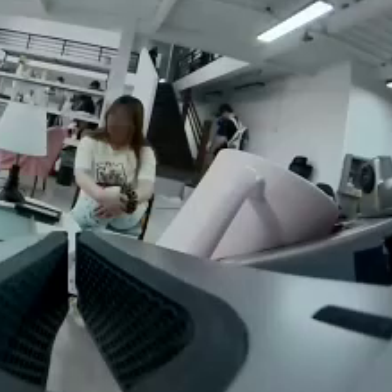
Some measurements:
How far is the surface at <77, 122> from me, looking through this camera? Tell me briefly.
Close to 3.86 m.
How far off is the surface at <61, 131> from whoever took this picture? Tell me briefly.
2.53 m, roughly.
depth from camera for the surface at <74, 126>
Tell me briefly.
3.83 m.
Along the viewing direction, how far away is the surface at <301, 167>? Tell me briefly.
Estimated at 5.34 m.
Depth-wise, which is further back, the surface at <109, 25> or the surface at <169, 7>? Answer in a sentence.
It's the surface at <109, 25>.
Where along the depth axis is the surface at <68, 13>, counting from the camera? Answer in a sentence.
The camera is 3.39 m from the surface at <68, 13>.
